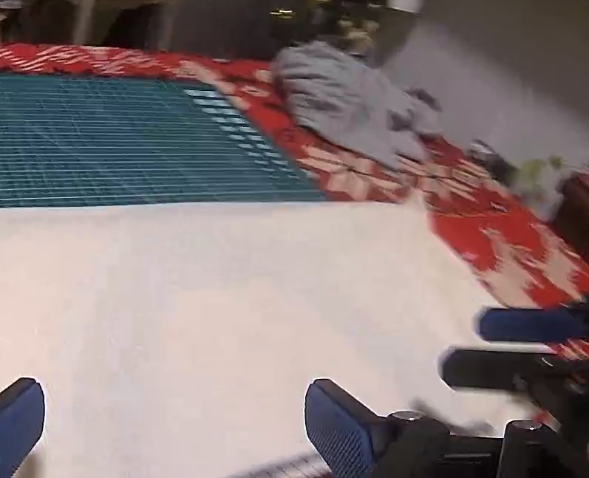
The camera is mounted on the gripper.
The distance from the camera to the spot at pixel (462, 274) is 16 inches.
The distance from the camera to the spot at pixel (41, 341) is 8 inches.
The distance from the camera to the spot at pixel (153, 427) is 8 inches.
